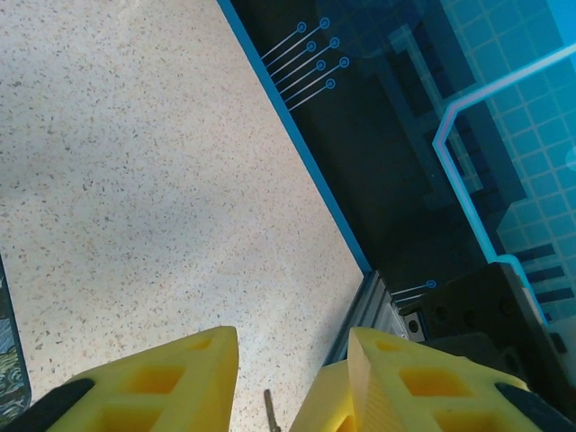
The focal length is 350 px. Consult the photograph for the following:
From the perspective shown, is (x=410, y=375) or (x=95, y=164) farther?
(x=95, y=164)

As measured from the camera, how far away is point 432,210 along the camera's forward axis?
0.635 m

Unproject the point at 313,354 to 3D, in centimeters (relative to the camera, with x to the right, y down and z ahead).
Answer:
(3.4, 18.3, 46.1)

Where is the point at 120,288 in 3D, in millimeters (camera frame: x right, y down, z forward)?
(-140, 61, 290)

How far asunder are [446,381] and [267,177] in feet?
1.543

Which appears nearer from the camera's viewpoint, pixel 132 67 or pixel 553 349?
pixel 553 349

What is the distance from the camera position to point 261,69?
0.653 metres

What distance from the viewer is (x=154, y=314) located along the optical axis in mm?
306

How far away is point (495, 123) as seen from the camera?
0.549 metres

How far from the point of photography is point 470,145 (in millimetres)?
574

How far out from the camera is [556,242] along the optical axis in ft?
1.875

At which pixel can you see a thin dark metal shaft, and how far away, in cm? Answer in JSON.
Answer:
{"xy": [267, 409], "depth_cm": 36.7}

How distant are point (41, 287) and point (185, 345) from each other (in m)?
0.228

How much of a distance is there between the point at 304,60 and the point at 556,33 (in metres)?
0.378

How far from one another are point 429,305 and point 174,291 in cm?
24.6

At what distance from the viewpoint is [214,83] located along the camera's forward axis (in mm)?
505

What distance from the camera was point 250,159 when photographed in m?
0.508

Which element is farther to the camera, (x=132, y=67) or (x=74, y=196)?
(x=132, y=67)
